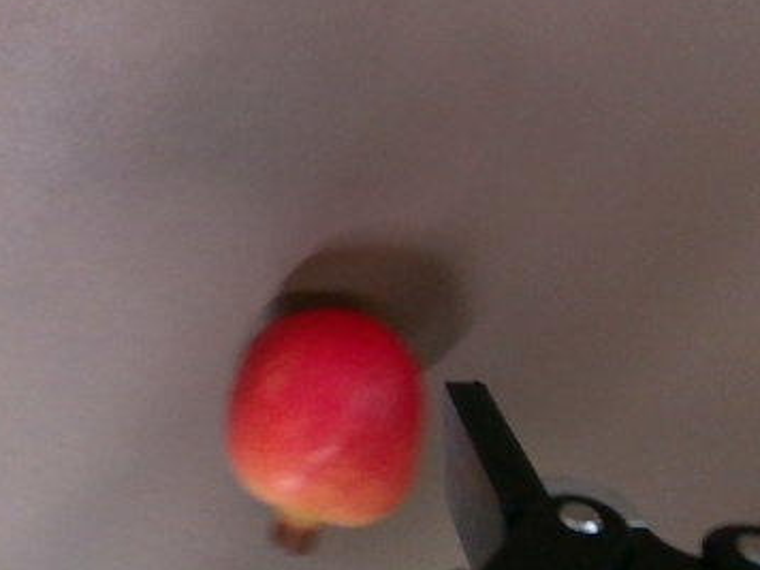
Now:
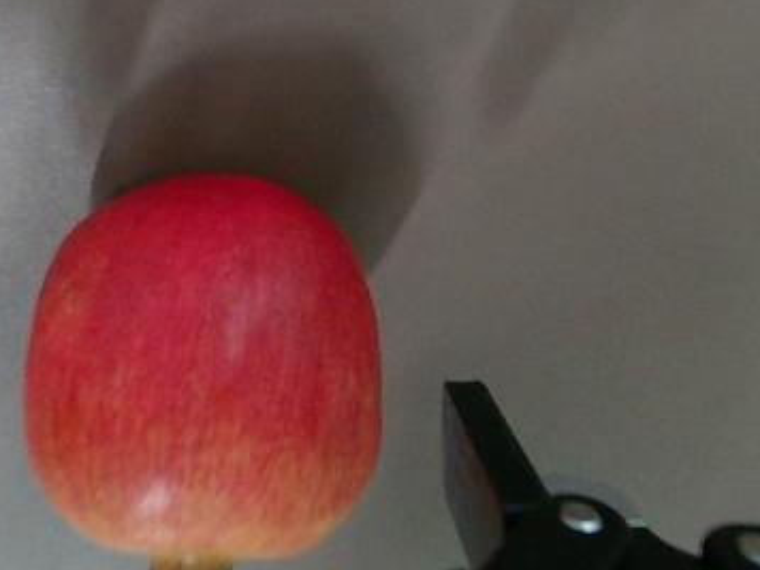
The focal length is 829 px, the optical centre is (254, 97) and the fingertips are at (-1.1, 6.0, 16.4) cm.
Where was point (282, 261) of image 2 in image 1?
[383, 381]
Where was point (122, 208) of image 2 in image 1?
[305, 330]
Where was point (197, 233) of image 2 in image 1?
[344, 358]
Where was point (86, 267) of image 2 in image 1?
[286, 360]
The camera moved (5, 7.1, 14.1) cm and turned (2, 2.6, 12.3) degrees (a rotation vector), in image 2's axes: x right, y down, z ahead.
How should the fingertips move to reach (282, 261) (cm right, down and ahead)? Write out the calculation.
Same point in image 1: (383, 381)
Lens distortion: small
Without the rotation = (383, 381) rotated by (-2, -2.6, -12.3) degrees = (407, 381)
Parallax in x = 407 - 282 = 125 px
Pixels from centre = 407 - 254 = 153 px
Depth = (focal length * move right - pixels from centre * move ahead) / parallax = (829 * 5 - 153 * 14.1) / 125 = (4145 - 2157.3) / 125 = 1987.7 / 125 = 15.9 cm
Right of the camera = (x - centre x) * depth / focal length = (282 - 254) * 15.9 / 829 = 0.5 cm
Down from the camera = (y - centre y) * depth / focal length = (261 - 97) * 15.9 / 829 = 3.1 cm
From the fingertips = (right, down, depth) - fingertips = (0.5, 3.1, 15.9) - (-1.1, 6.0, 16.4) = (1.6, -2.9, -0.5) cm
If I closed now, would that point be between the fingertips? no
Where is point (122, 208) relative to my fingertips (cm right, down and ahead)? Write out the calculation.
Same point in image 1: (305, 330)
Lens distortion: small
Without the rotation = (305, 330) rotated by (-2, -2.6, -12.3) degrees = (320, 348)
Parallax in x = 320 - 122 = 198 px
Pixels from centre = 320 - 254 = 66 px
Depth = (focal length * move right - pixels from centre * move ahead) / parallax = (829 * 5 - 66 * 14.1) / 198 = (4145 - 930.6) / 198 = 3214.4 / 198 = 16.2 cm
Right of the camera = (x - centre x) * depth / focal length = (122 - 254) * 16.2 / 829 = -2.6 cm
Down from the camera = (y - centre y) * depth / focal length = (208 - 97) * 16.2 / 829 = 2.2 cm
From the fingertips = (right, down, depth) - fingertips = (-2.6, 2.2, 16.2) - (-1.1, 6.0, 16.4) = (-1.5, -3.8, -0.2) cm
If I closed now, would that point be between the fingertips? no
